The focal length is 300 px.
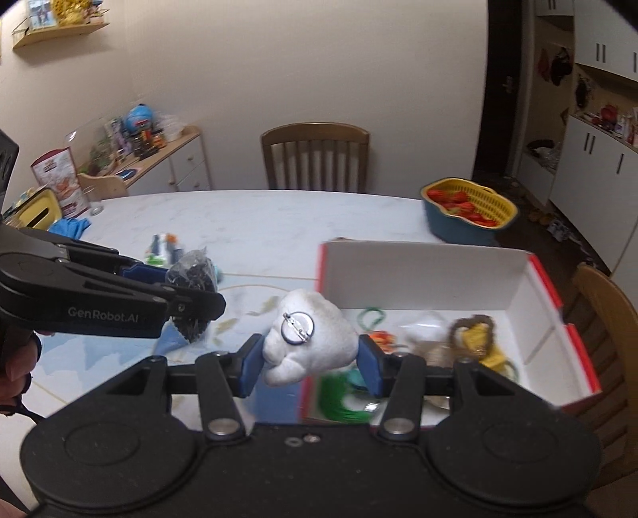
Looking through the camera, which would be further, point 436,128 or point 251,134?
point 251,134

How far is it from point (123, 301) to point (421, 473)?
0.376 feet

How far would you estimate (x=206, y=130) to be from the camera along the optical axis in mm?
1219

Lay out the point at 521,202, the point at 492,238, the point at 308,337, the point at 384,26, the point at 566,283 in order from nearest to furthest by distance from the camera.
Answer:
the point at 308,337
the point at 492,238
the point at 384,26
the point at 566,283
the point at 521,202

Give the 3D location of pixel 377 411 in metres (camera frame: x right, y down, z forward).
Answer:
(0.067, 0.146, 0.282)

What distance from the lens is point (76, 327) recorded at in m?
0.085

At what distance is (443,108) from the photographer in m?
1.048

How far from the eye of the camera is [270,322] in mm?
393

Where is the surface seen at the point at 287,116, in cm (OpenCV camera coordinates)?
(-11.1, -67.4, 116.1)

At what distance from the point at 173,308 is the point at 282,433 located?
101 mm

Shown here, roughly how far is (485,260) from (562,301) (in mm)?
1612

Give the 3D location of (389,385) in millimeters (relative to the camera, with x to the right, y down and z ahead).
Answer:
(26, 39, 95)

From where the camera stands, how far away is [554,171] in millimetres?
1781

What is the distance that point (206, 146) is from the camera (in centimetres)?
127.5

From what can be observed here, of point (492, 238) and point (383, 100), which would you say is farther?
point (383, 100)

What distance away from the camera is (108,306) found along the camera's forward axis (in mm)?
96

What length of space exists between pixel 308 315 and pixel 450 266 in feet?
0.888

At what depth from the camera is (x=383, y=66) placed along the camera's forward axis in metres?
0.971

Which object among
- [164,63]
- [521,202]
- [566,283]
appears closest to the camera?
[164,63]

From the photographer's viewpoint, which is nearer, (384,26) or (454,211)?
(454,211)

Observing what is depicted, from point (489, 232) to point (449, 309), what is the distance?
155 millimetres

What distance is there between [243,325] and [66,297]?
31.6cm

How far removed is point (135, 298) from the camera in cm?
10.6
